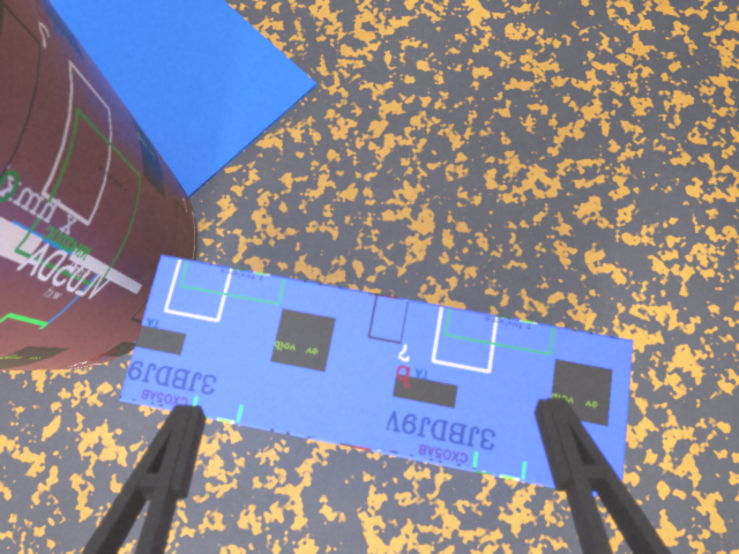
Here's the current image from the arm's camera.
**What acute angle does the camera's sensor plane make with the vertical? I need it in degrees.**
76°.

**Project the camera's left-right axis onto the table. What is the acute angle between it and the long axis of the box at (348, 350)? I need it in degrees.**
11°.

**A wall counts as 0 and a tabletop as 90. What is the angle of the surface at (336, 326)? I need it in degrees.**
90°.

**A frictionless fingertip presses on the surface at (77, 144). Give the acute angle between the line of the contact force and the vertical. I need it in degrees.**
87°.

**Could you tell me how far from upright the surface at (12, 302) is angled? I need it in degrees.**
3°.

